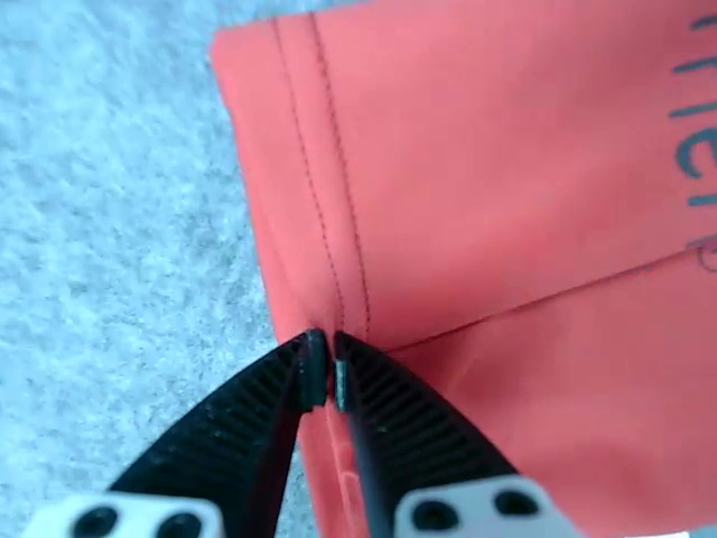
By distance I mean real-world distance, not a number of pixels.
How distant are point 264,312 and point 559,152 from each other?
77 mm

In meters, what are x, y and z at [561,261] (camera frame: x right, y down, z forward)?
(0.051, 0.000, 0.120)

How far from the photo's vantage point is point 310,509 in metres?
0.143

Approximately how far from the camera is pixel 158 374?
131mm

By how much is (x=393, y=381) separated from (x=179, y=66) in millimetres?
79

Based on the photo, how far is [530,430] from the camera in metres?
0.131

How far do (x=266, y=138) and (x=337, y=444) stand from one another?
80 mm

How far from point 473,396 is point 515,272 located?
1.33 inches

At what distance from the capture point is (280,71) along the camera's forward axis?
0.108 m

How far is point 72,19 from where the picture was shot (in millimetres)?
103

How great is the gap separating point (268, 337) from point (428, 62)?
74mm

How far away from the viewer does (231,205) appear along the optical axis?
11.6 cm

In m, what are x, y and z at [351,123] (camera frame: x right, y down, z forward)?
(0.001, -0.030, 0.111)

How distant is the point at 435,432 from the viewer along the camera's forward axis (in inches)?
3.61

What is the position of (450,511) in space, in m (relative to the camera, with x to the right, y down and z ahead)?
(0.015, 0.036, 0.075)

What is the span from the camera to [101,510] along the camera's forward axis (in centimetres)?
7.4

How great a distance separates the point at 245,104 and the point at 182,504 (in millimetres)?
78

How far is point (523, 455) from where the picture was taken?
132mm
